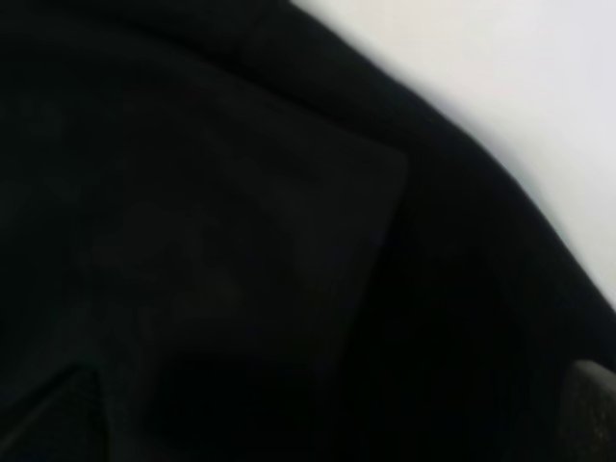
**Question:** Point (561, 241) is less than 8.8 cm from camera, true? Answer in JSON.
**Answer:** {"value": false}

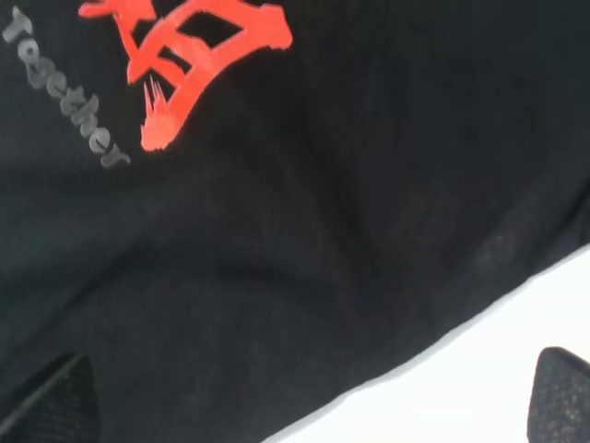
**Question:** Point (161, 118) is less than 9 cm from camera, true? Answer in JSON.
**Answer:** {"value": false}

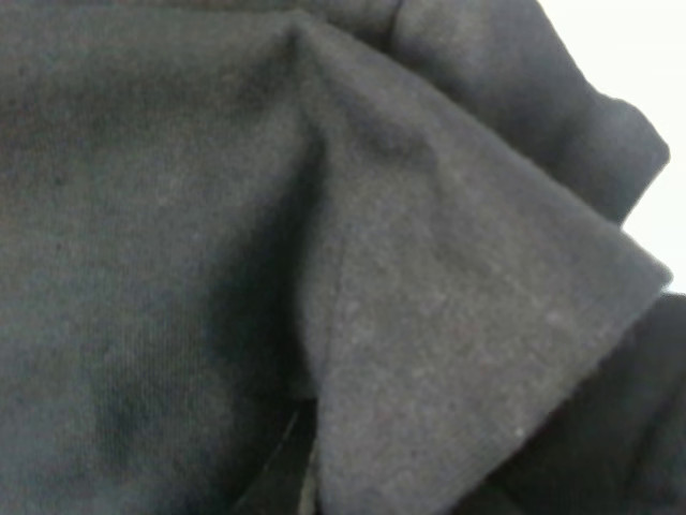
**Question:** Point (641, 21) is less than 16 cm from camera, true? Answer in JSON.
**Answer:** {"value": true}

